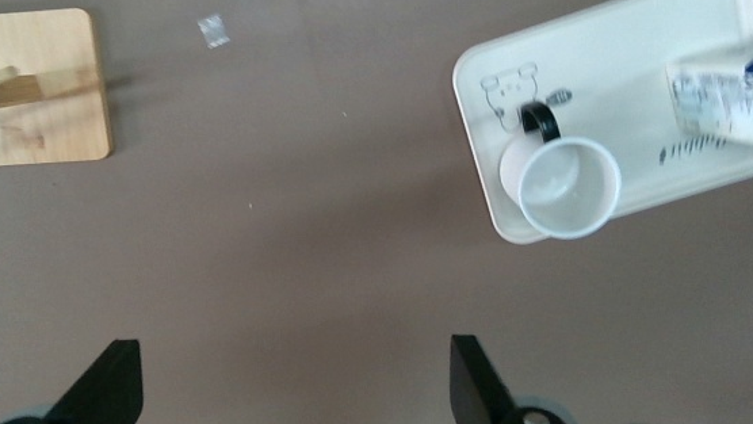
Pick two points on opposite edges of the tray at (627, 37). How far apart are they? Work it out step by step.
True span ~ 22.0 cm
Opposite edges: (593, 7), (653, 206)
Span in the image = sqrt((653 - 593)**2 + (206 - 7)**2) = 208 px
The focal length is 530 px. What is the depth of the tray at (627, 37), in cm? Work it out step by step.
Depth = focal length * true span / span in the image = 530 * 22.0 / 208 = 56.1 cm
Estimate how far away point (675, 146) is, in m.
0.551
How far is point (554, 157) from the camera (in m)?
0.559
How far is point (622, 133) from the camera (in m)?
0.551
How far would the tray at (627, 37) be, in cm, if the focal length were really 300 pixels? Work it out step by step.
Depth = focal length * true span / span in the image = 300 * 22.0 / 208 = 31.7 cm
